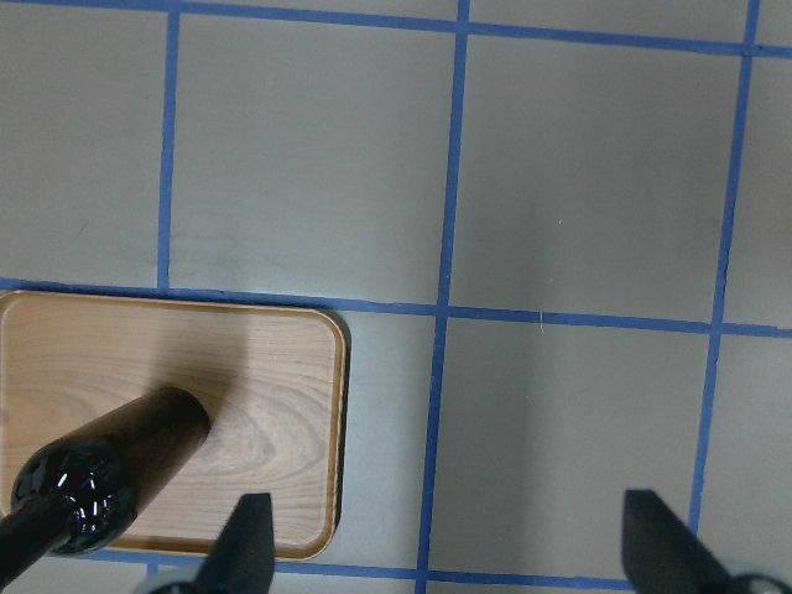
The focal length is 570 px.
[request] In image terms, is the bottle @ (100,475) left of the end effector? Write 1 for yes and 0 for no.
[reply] 1
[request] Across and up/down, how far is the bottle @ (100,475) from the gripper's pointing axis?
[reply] Left by 191 millimeters, then down by 67 millimeters.
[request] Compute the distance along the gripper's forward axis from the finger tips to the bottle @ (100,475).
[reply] 176 millimeters.
